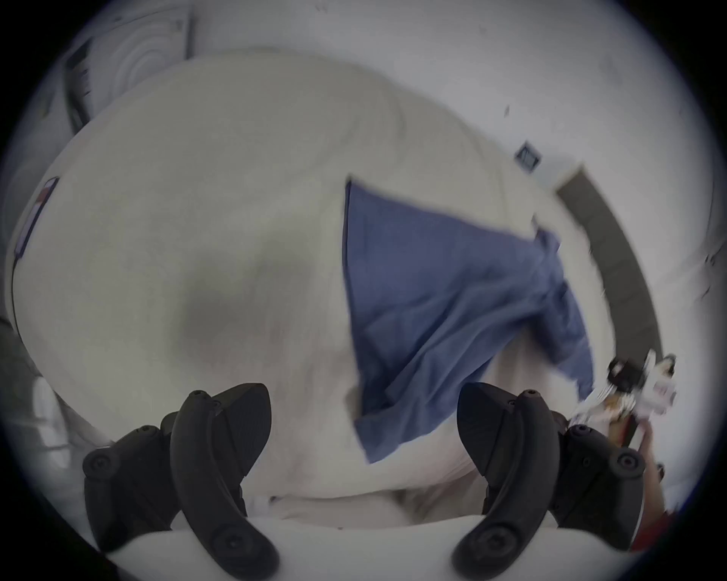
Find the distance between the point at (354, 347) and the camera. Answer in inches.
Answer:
6.6 in, roughly.
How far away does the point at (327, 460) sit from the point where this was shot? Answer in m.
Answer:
0.132 m, roughly.
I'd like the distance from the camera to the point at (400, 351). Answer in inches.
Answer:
Around 6.9 in.
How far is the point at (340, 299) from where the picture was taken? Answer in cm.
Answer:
Depth: 17.7 cm.
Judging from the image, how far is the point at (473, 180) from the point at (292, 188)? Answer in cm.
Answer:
Roughly 36.7 cm.
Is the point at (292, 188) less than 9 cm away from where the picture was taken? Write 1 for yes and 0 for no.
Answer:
0
